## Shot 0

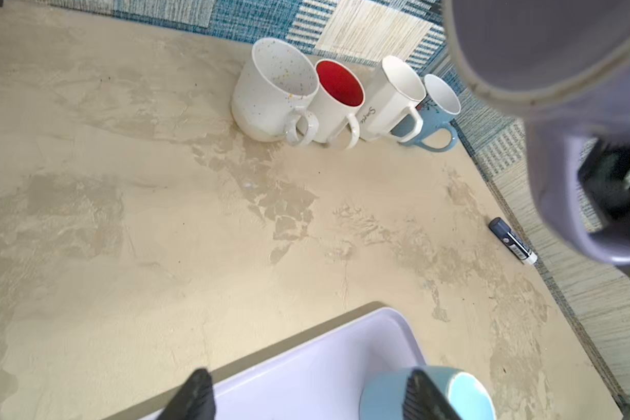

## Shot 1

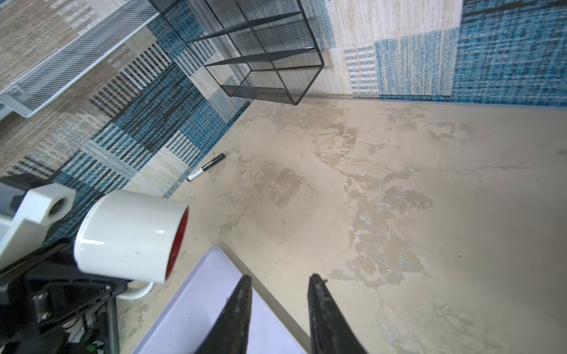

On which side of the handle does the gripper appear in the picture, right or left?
right
